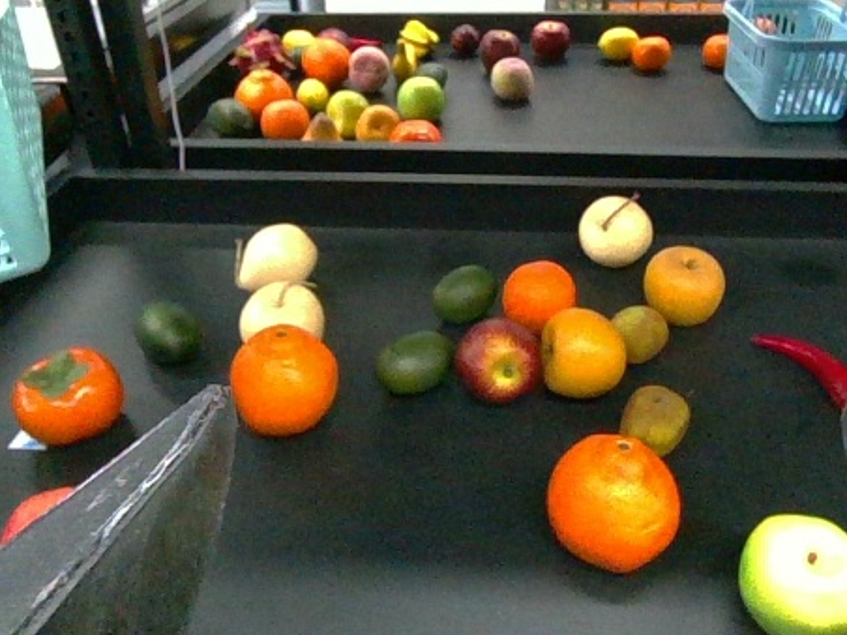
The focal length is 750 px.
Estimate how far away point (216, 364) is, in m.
0.774
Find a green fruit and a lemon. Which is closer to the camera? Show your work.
Green fruit: pixel (416, 362), depth: about 72.0 cm
Lemon: pixel (615, 44), depth: about 184.1 cm
Compare the depths: 72.0 < 184.1
Answer: green fruit
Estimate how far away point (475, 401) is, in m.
0.721
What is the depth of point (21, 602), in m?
0.063
